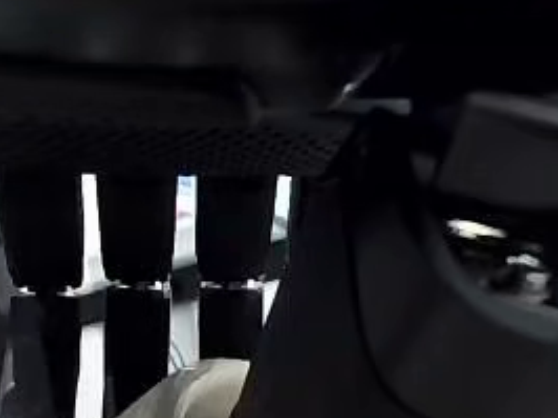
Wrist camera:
1. Tell me the distance from the viewpoint to pixel x=317, y=236. I need it in cm. Number only.
6.4
2. Tell me the distance from the viewpoint to pixel x=185, y=95. I need it in cm. Number only.
6.1
3. Tell me the distance from the viewpoint to pixel x=145, y=412. I need it in cm. Number only.
8.6
4. Tell me the distance from the viewpoint to pixel x=13, y=389. I need it in cm. Number only.
12.7
5. Tell me the distance from the viewpoint to pixel x=19, y=303. I need it in cm. Number only.
13.2
6. Tell me the distance from the viewpoint to pixel x=97, y=68. I need it in cm. Number only.
5.8
